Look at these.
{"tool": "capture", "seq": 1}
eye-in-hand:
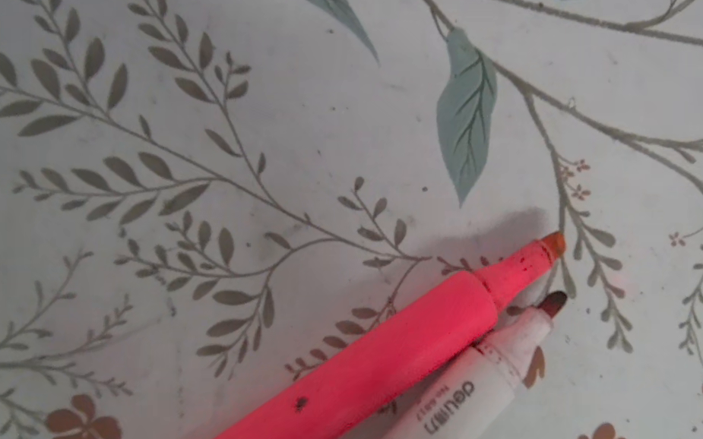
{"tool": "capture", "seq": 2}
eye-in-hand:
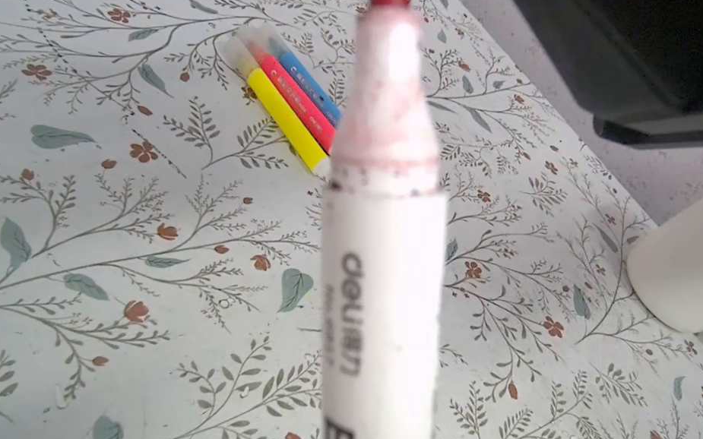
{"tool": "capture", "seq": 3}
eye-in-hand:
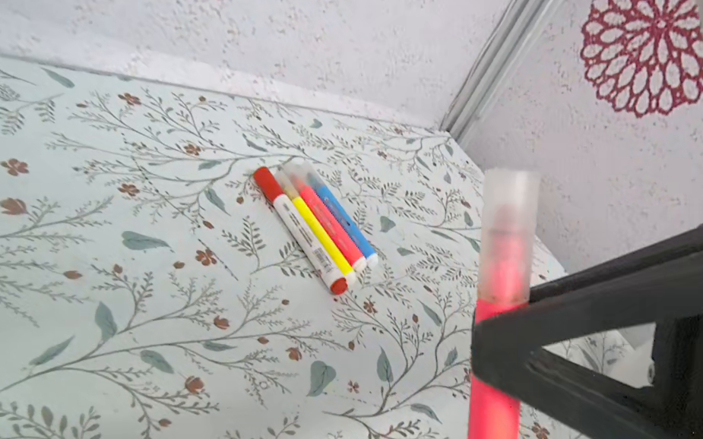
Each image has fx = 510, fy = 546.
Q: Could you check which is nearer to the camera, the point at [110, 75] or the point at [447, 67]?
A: the point at [110, 75]
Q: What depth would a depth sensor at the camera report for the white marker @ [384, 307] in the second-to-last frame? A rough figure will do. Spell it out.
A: fifty-seven millimetres
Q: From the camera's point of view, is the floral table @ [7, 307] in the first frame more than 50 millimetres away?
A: yep
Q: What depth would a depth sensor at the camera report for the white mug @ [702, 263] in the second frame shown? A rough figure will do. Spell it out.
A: four hundred nine millimetres
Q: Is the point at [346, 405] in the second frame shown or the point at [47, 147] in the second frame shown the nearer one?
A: the point at [346, 405] in the second frame shown
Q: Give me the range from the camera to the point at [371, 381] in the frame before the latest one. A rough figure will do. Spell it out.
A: fifty-eight millimetres
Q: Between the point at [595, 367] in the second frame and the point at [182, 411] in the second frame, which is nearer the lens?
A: the point at [182, 411] in the second frame
